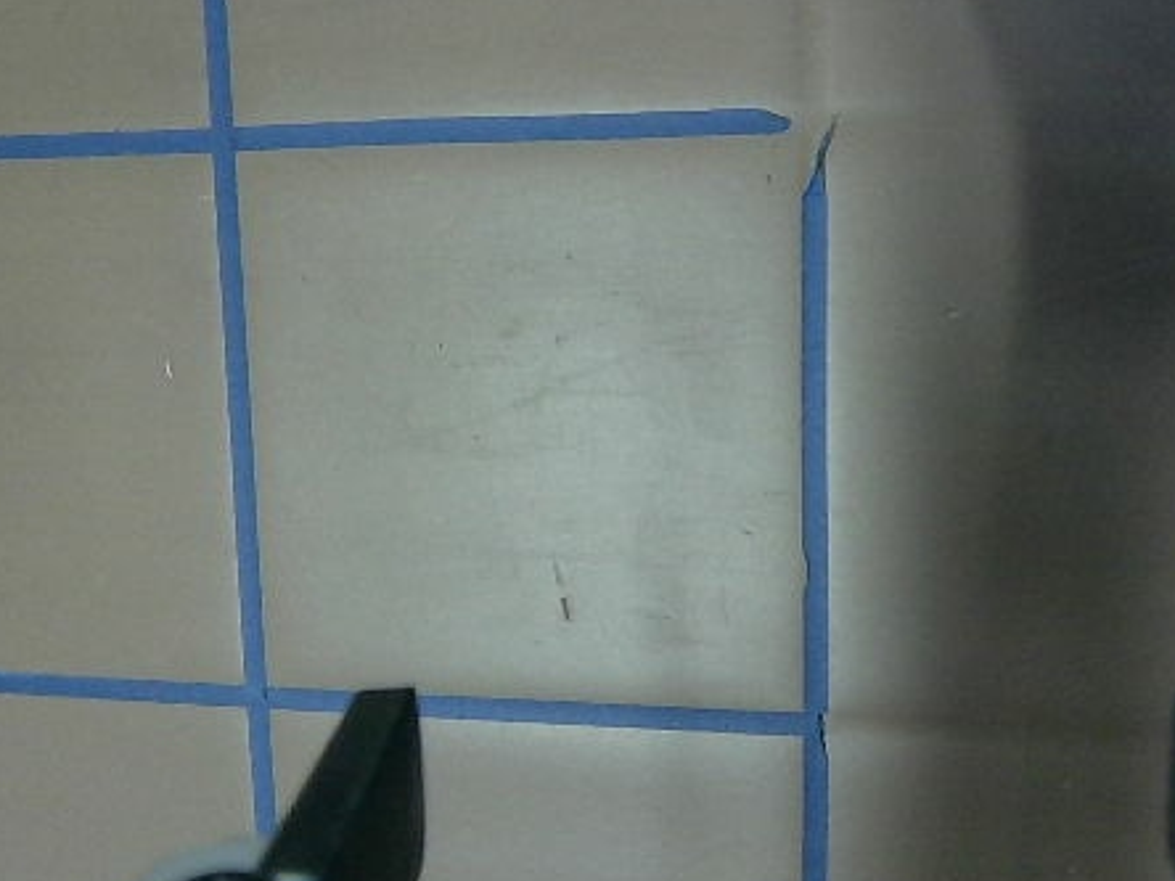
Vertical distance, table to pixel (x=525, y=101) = 0 mm
